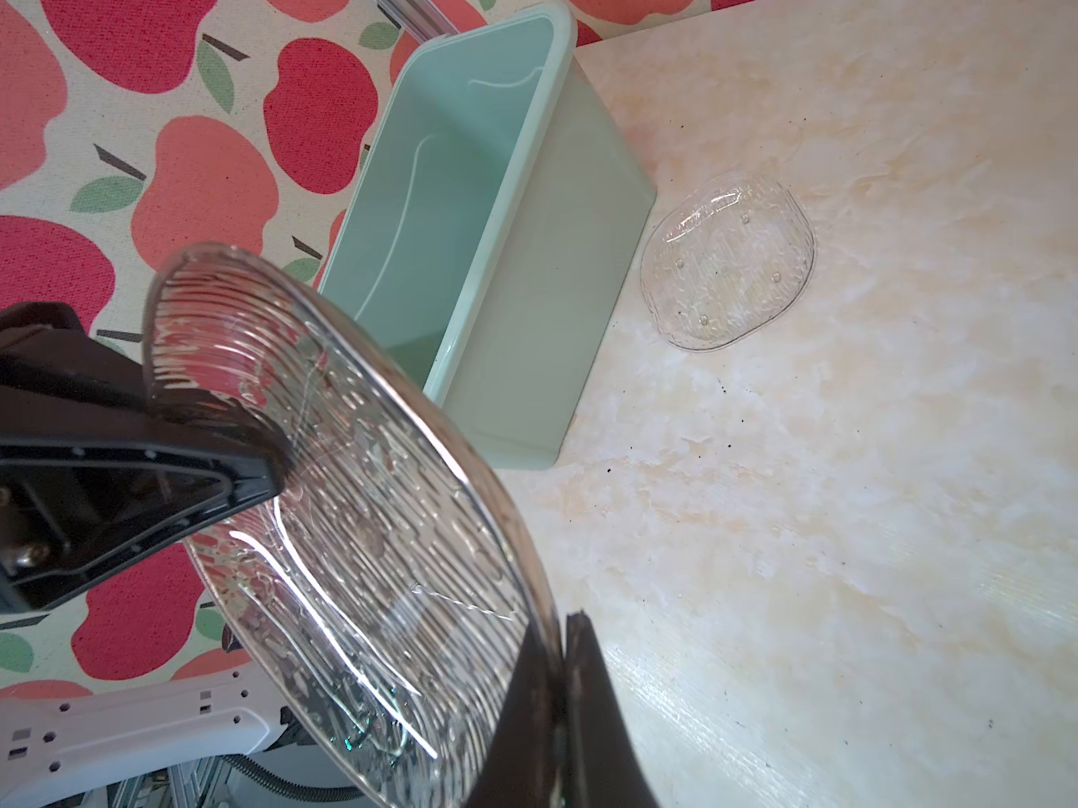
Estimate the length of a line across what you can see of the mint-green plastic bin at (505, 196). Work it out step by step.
Real size ≈ 29.3 cm
Opposite edges: (363, 173), (626, 273)
Size in the image = sqrt((626 - 363)^2 + (273 - 173)^2) = 281 px
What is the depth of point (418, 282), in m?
0.546
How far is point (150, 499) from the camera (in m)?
0.143
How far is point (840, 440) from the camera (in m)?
0.328
